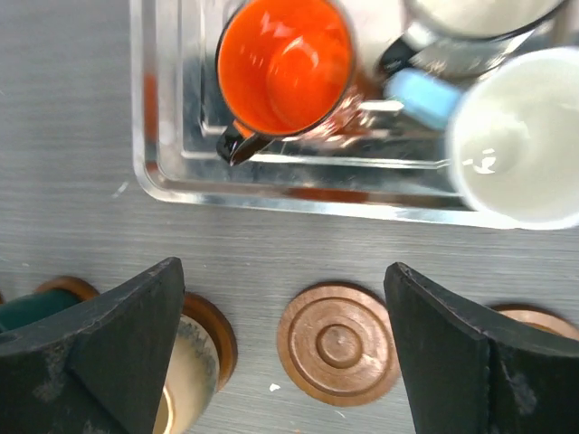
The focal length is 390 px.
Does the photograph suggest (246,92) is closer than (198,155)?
Yes

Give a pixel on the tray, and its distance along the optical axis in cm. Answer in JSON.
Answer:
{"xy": [184, 186], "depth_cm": 36.3}

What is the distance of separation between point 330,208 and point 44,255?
1.059 feet

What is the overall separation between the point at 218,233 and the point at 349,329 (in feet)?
0.475

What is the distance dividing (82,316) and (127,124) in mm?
325

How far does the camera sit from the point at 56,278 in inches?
16.57

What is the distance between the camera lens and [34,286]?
0.436 meters

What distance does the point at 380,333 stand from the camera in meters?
0.320

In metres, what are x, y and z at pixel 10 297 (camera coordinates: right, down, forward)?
(-0.323, 0.094, 0.449)

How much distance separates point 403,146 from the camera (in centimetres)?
30.5

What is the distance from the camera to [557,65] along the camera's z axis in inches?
6.83

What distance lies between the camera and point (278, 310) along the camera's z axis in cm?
35.4

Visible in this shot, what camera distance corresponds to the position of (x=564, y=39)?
0.868 ft

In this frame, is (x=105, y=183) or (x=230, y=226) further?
(x=105, y=183)

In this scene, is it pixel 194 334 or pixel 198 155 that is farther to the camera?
pixel 198 155

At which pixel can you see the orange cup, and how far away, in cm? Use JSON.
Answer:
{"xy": [285, 63], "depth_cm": 30.1}

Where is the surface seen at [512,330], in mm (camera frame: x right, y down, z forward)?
(46, 23, 79)

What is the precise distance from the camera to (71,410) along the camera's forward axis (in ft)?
0.244
